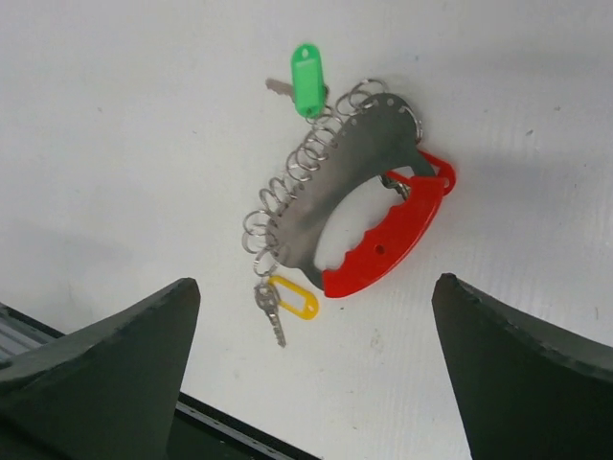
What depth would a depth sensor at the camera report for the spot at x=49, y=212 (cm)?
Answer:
Close to 49.8 cm.
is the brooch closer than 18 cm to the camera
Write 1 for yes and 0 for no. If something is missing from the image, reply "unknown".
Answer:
unknown
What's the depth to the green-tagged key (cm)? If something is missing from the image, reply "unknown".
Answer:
The green-tagged key sits about 28.1 cm away.
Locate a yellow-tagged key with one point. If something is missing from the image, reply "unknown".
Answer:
x=293, y=299
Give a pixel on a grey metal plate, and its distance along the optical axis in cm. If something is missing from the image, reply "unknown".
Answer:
x=344, y=181, 28.0 cm
